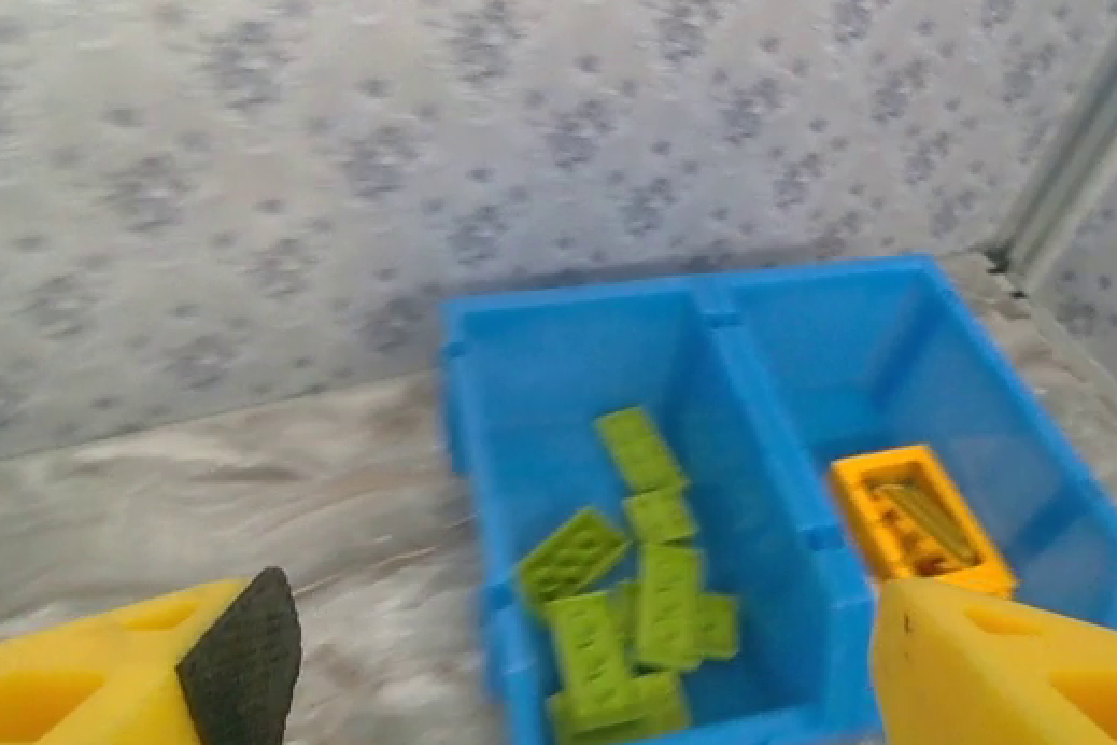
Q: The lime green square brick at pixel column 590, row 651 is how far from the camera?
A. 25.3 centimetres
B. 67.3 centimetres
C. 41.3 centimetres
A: C
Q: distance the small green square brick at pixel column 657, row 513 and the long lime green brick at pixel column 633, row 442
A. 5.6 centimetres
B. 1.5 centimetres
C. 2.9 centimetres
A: A
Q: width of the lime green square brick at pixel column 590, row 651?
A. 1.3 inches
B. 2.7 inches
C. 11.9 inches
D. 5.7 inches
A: A
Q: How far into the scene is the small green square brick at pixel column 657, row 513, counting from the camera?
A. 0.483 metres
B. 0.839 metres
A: A
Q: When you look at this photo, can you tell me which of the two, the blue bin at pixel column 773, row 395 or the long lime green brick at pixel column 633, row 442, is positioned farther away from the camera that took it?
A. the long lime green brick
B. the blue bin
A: A
